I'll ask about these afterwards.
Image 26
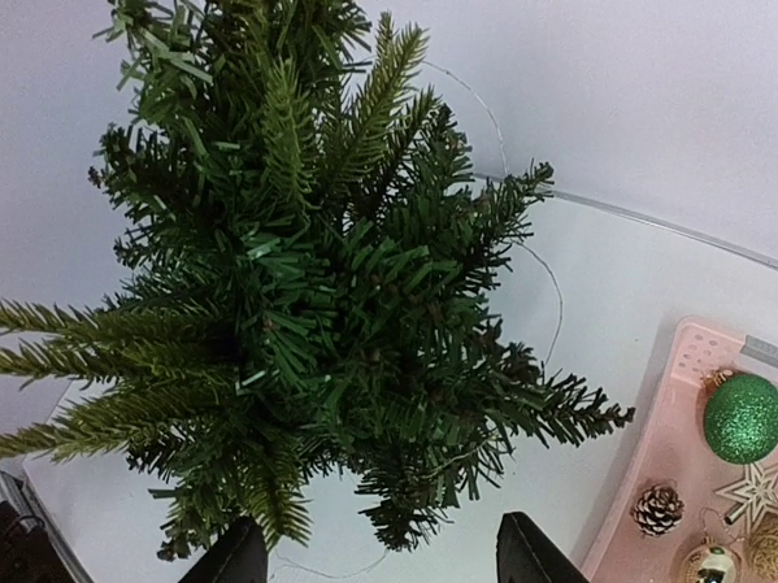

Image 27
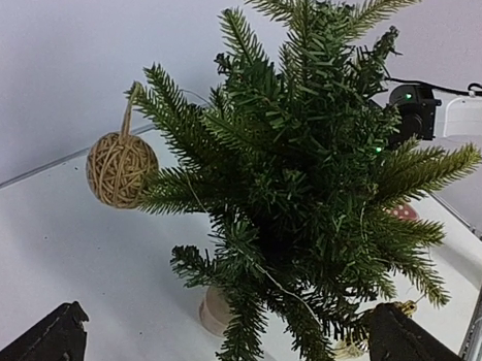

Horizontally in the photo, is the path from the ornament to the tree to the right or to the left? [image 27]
right
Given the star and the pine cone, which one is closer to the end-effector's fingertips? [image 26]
the pine cone
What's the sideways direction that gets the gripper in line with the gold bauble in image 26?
right
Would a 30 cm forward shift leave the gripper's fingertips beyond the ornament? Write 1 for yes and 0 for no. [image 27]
1
